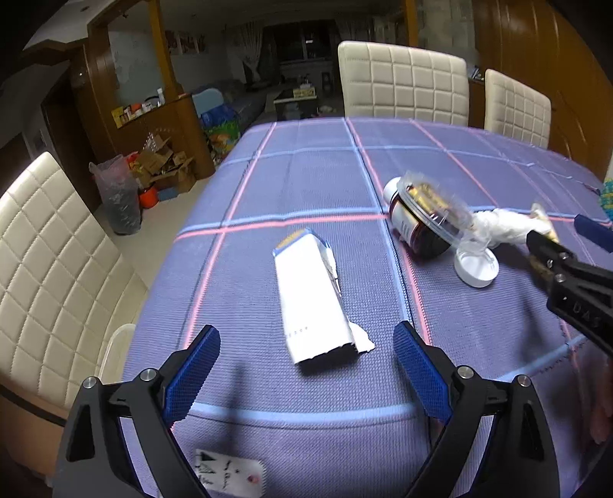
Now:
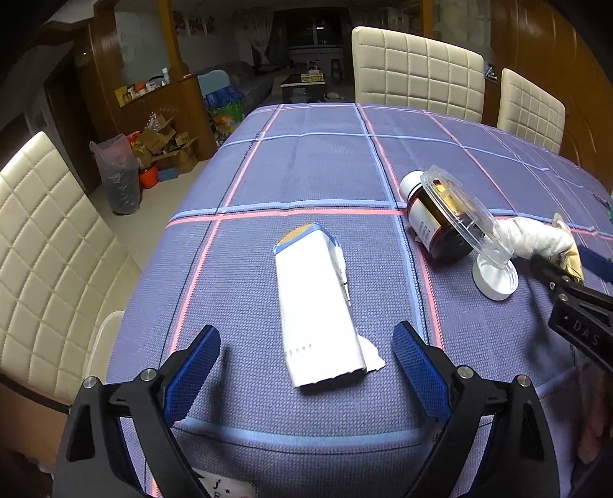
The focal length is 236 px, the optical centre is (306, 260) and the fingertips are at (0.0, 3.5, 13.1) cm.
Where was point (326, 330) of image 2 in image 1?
[318, 314]
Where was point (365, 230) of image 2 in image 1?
[354, 233]
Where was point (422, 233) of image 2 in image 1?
[404, 232]
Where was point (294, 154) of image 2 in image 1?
[288, 170]
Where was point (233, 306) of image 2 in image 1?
[240, 305]
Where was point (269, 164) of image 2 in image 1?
[266, 180]
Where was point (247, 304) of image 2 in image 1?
[252, 302]
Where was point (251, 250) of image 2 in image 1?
[254, 257]
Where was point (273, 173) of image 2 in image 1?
[270, 188]
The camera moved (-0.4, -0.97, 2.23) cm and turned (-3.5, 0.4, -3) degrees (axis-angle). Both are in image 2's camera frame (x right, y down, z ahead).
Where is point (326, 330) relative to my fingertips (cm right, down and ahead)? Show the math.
In image 1: (318, 314)
Lens distortion: small
Corrected for the turn = (318, 314) rotated by (3.5, -0.4, 3) degrees = (314, 300)
Disparity in y = 300 - 330 = -30 px
Pixels from centre = 300 - 260 = 40 px
Depth = (focal length * move down - pixels from centre * move ahead) / disparity = (236 * (-0.97) - 40 * 2.23) / (-30) = (-228.92 - 89.2) / (-30) = -318.12 / (-30) = 10.6 cm
Right of the camera ≈ 0.9 cm
Down from the camera ≈ 3.3 cm
Offset = (right, down, depth) - fingertips = (0.9, 3.3, 10.6) - (0.0, 3.5, 13.1) = (0.9, -0.2, -2.5) cm
If I closed now, would that point be between the fingertips? yes
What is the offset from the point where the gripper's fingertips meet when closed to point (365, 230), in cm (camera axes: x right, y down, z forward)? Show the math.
In image 1: (354, 233)
Lens distortion: small
Corrected for the turn = (354, 233) rotated by (3.5, -0.4, 3) degrees = (354, 221)
Disparity in x = 354 - 365 = -11 px
Pixels from centre = 354 - 306 = 48 px
Depth = (focal length * move right - pixels from centre * move ahead) / disparity = (236 * (-0.4) - 48 * 2.23) / (-11) = (-94.4 - 107.04) / (-11) = -201.44 / (-11) = 18.3 cm
Right of the camera = (x - centre x) * depth / focal length = (365 - 306) * 18.3 / 236 = 4.6 cm
Down from the camera = (y - centre y) * depth / focal length = (230 - 260) * 18.3 / 236 = -2.3 cm
Offset = (right, down, depth) - fingertips = (4.6, -2.3, 18.3) - (0.0, 3.5, 13.1) = (4.6, -5.8, 5.2) cm
If I closed now, would that point be between the fingertips? no
